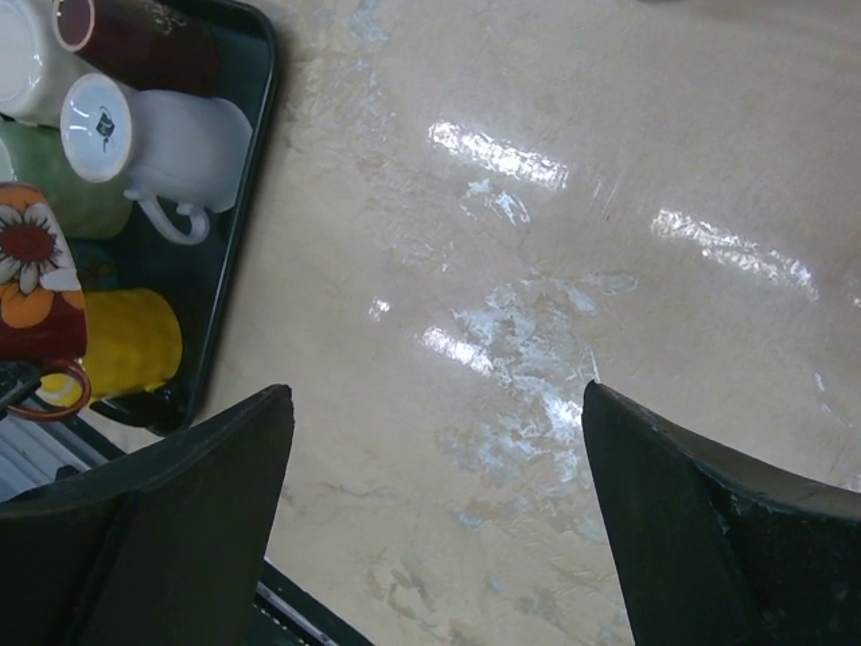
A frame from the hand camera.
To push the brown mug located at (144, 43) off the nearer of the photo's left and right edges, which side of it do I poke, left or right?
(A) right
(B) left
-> A
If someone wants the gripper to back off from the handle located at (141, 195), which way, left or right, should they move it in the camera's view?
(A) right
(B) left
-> A
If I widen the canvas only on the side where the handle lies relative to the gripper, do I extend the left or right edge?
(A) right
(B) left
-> B
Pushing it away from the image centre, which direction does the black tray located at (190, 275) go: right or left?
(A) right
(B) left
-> B
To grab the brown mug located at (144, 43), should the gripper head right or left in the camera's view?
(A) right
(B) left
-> B
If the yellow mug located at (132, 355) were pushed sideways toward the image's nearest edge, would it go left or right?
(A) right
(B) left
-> B
